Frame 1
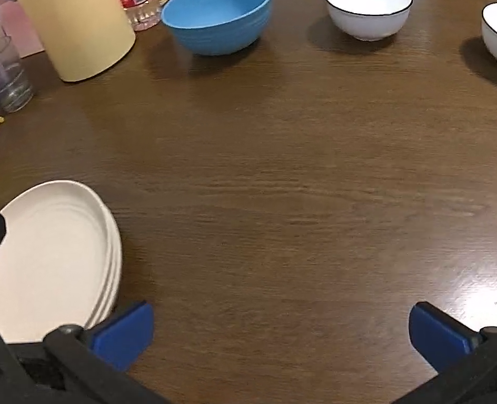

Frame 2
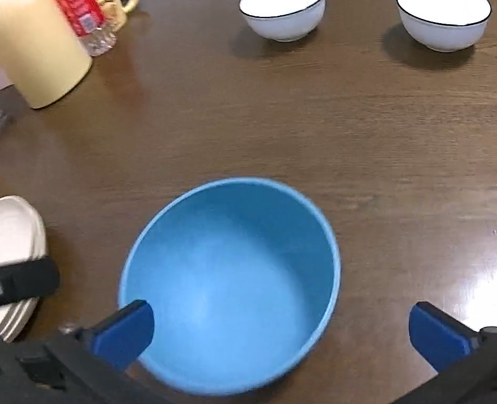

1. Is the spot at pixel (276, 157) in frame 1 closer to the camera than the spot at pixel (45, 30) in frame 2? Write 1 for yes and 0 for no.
1
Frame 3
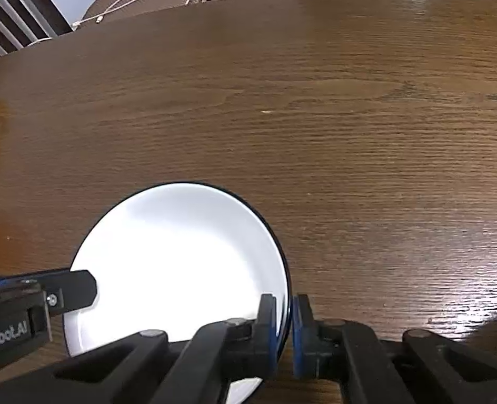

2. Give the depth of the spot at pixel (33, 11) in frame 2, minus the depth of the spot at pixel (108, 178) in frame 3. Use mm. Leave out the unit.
214
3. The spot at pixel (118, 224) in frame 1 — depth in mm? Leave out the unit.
385
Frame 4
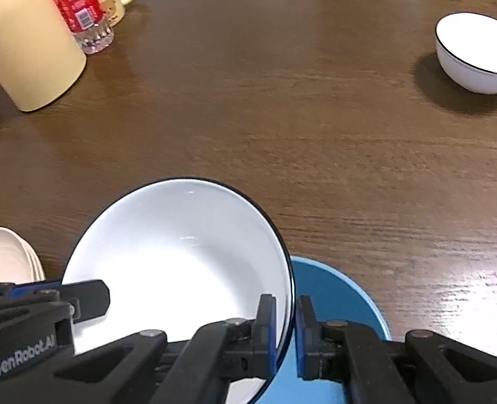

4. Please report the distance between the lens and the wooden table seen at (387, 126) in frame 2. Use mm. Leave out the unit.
372
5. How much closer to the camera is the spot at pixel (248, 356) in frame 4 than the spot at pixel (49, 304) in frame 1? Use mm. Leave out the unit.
243
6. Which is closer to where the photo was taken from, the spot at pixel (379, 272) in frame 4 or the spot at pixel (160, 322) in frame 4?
spot at pixel (160, 322) in frame 4
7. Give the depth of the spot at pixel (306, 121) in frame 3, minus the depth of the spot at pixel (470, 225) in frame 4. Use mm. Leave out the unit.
-54
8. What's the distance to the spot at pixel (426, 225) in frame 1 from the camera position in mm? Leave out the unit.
319
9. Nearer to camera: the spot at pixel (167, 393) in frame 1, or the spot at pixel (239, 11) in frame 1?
spot at pixel (167, 393) in frame 1
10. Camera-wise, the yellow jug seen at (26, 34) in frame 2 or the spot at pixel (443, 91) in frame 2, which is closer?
spot at pixel (443, 91) in frame 2
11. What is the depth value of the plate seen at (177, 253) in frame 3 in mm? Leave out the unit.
178
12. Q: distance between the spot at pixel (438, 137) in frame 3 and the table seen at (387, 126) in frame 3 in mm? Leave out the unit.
35
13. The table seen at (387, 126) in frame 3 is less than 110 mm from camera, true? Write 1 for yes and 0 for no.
0
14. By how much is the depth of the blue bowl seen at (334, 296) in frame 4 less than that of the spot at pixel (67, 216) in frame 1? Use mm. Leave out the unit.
129
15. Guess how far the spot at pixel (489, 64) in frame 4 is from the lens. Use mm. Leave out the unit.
373
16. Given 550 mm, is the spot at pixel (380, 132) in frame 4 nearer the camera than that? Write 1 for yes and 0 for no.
1
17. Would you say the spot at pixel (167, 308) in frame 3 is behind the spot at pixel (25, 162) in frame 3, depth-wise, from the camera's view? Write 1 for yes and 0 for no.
0
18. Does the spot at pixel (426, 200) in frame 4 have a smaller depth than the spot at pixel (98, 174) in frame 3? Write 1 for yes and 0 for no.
0
